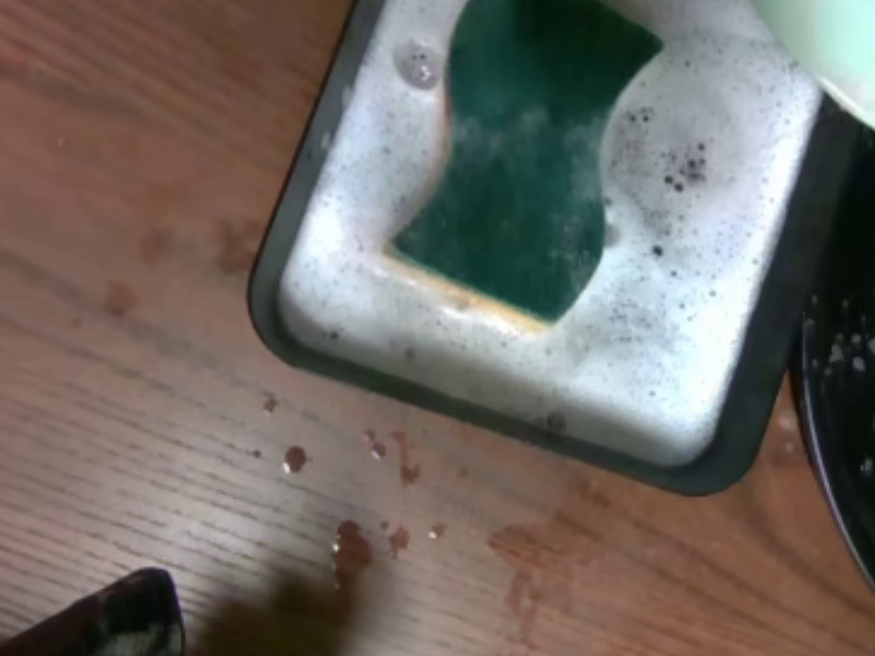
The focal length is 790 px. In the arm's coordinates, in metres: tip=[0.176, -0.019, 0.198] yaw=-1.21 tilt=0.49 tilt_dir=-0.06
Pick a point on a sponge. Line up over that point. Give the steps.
Sponge: at (526, 121)
Where the gripper would land: (413, 420)
Offset right in the picture: about 0.037 m
Offset up in the picture: about 0.109 m
Picture right, in the arm's axes = (cos(yaw), sin(yaw)) = (cos(-1.21), sin(-1.21)) = (0.353, -0.936)
Picture up, in the arm's axes = (-sin(yaw), cos(yaw)) = (0.936, 0.353)
Move = offset right * picture right + offset up * picture up = 0.037 * (0.353, -0.936) + 0.109 * (0.936, 0.353) = (0.115, 0.004) m
New position = tip + move = (0.176, -0.019) + (0.115, 0.004) = (0.291, -0.015) m
Distance to move = sqrt(0.115^2 + 0.004^2) = 0.115 m
Lined up to begin with (within 0.02 m)? 0.115 >= 0.02, so no
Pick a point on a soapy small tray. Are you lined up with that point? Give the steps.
Soapy small tray: at (302, 317)
Where the gripper would land: (413, 420)
Offset right in the picture: about -0.041 m
Offset up in the picture: about 0.040 m
Picture right, in the arm's axes = (cos(yaw), sin(yaw)) = (cos(-1.21), sin(-1.21)) = (0.353, -0.936)
Picture up, in the arm's axes = (-sin(yaw), cos(yaw)) = (0.936, 0.353)
Move = offset right * picture right + offset up * picture up = -0.041 * (0.353, -0.936) + 0.040 * (0.936, 0.353) = (0.023, 0.052) m
New position = tip + move = (0.176, -0.019) + (0.023, 0.052) = (0.199, 0.033) m
Distance to move = sqrt(0.023^2 + 0.052^2) = 0.057 m
Lined up (within 0.02 m)? 0.057 >= 0.02, so no
